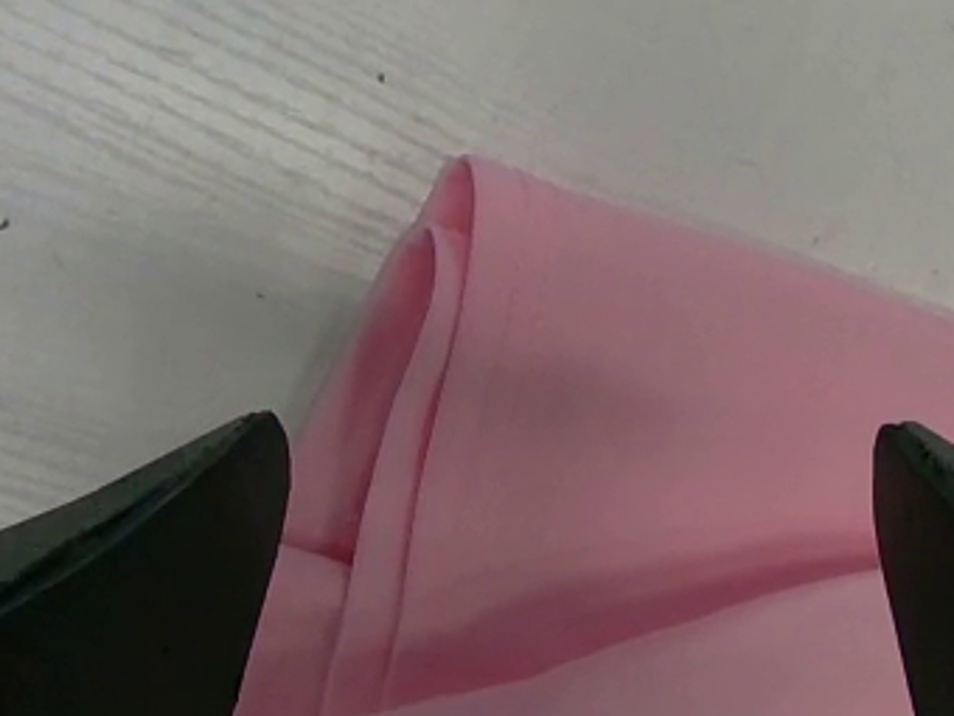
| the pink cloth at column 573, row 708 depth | 9 in |
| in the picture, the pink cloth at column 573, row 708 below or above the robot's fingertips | below |
